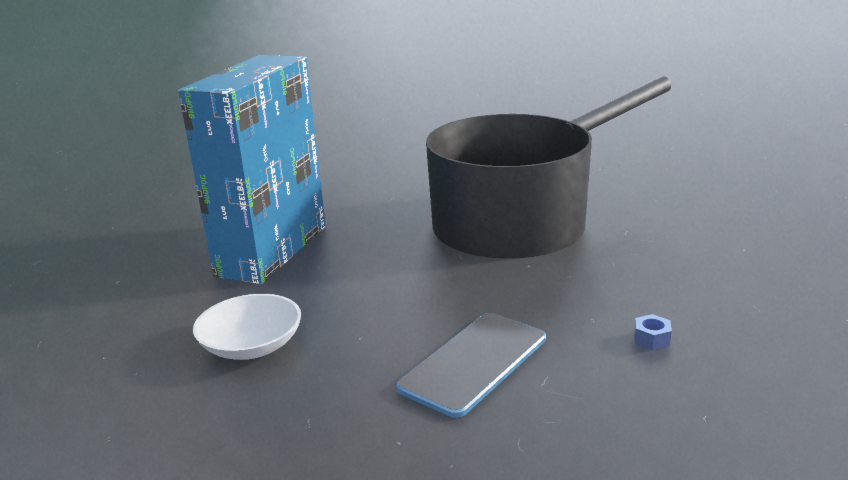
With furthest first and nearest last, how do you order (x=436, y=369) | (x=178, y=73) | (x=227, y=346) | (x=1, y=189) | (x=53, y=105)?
(x=178, y=73), (x=53, y=105), (x=1, y=189), (x=227, y=346), (x=436, y=369)

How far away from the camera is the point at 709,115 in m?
1.358

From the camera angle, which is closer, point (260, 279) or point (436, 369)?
point (436, 369)

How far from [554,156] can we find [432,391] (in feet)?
1.502

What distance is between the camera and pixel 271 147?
0.867m

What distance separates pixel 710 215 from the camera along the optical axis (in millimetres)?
989

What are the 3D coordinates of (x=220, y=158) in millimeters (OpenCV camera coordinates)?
(-216, -86, 825)

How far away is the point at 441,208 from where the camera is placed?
36.71 inches

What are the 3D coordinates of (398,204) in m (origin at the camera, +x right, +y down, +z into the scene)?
(-0.035, -0.049, 1.069)

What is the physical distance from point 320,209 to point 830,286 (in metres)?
0.594

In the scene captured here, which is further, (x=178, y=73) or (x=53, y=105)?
(x=178, y=73)

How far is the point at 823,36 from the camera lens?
1863mm

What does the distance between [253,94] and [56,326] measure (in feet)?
1.053

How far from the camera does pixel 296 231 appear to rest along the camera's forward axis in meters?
0.942

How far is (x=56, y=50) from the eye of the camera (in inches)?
84.95

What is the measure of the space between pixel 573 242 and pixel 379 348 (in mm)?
306

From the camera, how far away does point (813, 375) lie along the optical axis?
0.683 meters
